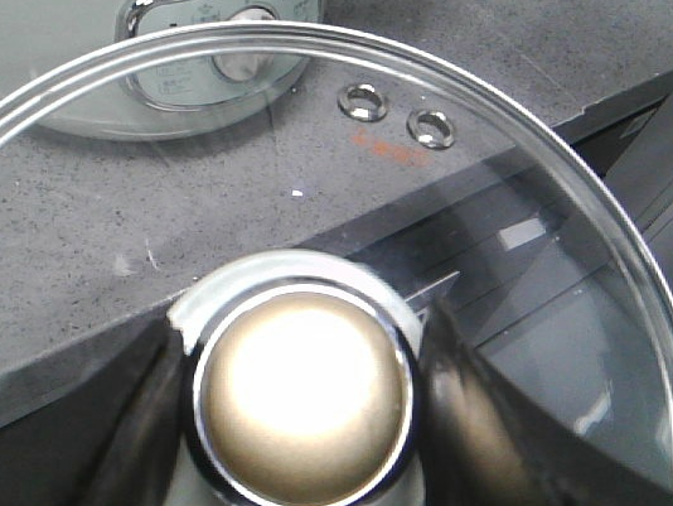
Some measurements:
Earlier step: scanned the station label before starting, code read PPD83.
Q: whats closer to the camera the surface at [485, 29] or the pot at [35, 29]
A: The pot at [35, 29].
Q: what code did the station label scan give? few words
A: code PPD83
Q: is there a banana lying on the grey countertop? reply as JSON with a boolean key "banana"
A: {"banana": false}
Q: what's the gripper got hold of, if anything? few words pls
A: clear lid, by its gold-topped knob
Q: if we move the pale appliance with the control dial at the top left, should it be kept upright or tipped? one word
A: upright
